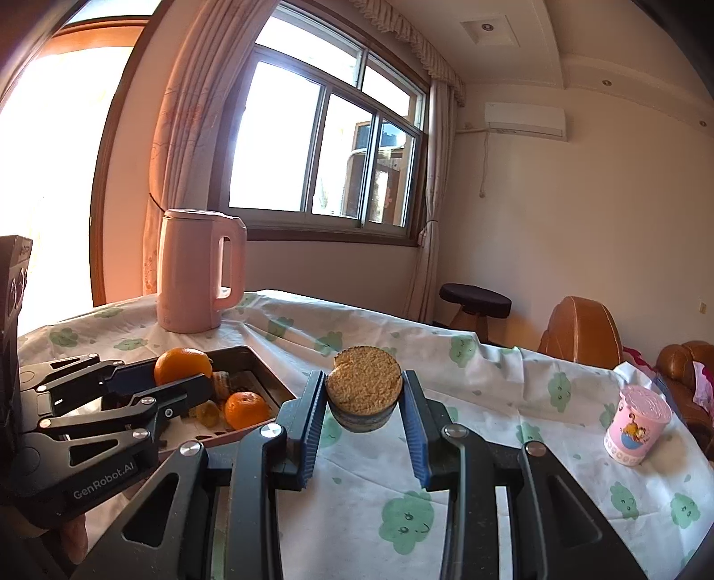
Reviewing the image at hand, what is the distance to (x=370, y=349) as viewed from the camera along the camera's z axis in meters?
0.119

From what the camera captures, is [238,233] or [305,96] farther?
[305,96]

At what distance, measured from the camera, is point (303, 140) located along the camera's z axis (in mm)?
1370

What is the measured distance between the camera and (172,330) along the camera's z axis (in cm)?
41.2

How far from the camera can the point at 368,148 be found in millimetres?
1750

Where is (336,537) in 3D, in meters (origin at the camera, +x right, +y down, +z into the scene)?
(-0.018, 0.173, 0.152)

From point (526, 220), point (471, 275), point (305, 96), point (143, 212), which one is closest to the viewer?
point (143, 212)

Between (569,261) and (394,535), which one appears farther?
(569,261)

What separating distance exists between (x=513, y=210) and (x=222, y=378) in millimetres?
2517

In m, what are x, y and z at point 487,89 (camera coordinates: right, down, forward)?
(1.289, -2.208, 1.894)

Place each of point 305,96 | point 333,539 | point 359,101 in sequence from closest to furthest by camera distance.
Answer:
point 333,539
point 305,96
point 359,101

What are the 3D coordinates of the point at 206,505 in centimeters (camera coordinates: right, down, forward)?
(-4.3, 5.5, 5.2)

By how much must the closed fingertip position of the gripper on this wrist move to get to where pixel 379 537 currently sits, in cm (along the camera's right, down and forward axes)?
(1.4, 14.0, 2.5)

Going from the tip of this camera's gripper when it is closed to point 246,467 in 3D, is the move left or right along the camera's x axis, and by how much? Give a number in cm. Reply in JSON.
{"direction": "left", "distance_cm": 3.2}

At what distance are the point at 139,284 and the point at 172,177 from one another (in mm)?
445

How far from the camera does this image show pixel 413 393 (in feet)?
0.325

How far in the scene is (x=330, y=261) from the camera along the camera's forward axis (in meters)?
1.675

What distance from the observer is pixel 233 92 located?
0.865 metres

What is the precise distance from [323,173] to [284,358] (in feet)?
4.863

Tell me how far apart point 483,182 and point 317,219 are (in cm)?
165.9

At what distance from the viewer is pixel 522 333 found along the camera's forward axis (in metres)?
2.130

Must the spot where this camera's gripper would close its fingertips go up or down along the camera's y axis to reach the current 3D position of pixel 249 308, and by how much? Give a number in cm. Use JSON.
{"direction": "up", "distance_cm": 3.4}

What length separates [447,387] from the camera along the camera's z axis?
1.206ft

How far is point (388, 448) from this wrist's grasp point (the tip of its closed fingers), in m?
0.169

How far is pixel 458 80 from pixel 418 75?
0.557 metres

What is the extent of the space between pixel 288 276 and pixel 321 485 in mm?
1359

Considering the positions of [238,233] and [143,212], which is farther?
[143,212]
